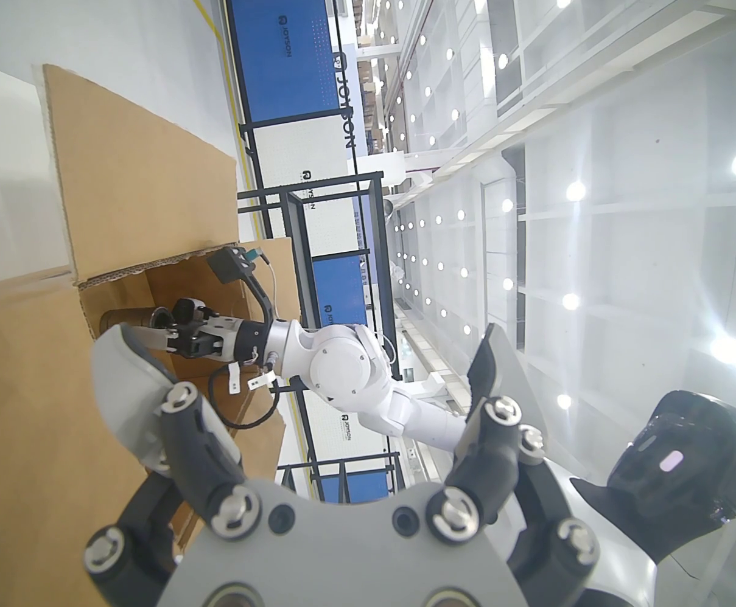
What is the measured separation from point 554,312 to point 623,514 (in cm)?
488.7

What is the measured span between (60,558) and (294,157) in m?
3.405

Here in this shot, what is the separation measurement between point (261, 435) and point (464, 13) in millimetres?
7206

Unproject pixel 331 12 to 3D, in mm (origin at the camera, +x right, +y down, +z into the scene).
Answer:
(-338, -2782, 2696)

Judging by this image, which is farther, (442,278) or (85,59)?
(442,278)

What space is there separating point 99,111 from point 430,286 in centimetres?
762.6

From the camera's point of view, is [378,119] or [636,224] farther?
[378,119]

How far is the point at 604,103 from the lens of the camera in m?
3.675

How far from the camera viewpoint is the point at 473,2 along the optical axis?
15.442 feet

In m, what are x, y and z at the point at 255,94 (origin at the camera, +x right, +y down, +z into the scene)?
(-1.108, -2.084, 2.814)

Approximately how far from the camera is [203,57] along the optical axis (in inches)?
82.98

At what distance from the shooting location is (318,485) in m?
3.215

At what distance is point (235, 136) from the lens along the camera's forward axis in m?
2.697

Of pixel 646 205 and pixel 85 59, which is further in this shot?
pixel 646 205

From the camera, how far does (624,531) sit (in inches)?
15.84

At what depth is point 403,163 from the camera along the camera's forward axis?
6047 millimetres

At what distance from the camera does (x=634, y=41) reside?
2.910 m

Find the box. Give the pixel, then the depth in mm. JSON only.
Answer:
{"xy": [136, 170], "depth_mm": 197}
